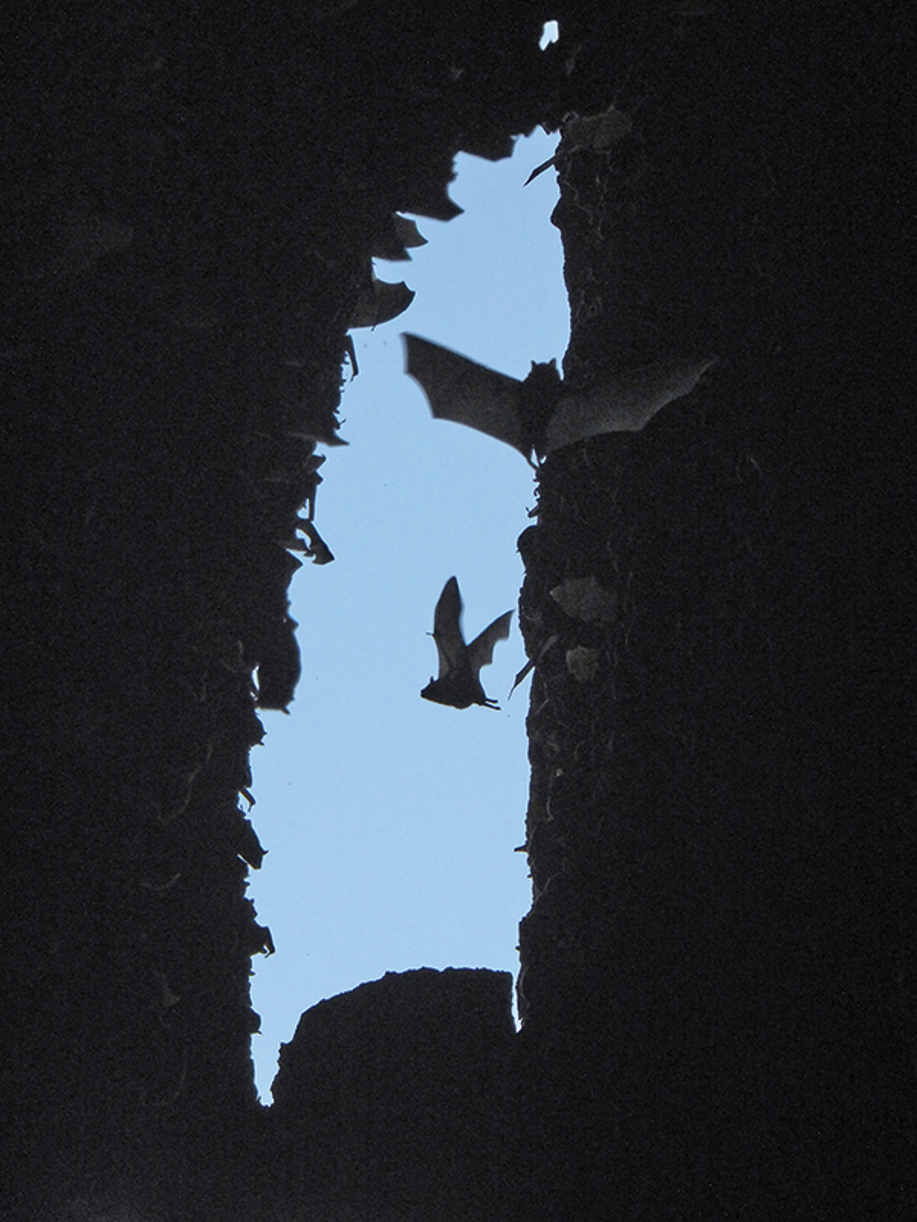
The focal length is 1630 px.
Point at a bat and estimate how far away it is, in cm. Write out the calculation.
Location: (544, 396)
Edge pixels: (422, 390), (688, 393)
Span in pixels = sqrt((688 - 422)^2 + (393 - 390)^2) = 266 px
True span ≈ 27.0 cm
Distance = focal length * true span / span in pixels = 1630 * 27.0 / 266 = 165.5 cm
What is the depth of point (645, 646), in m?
1.53
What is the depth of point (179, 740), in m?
1.62
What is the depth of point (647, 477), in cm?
157.3
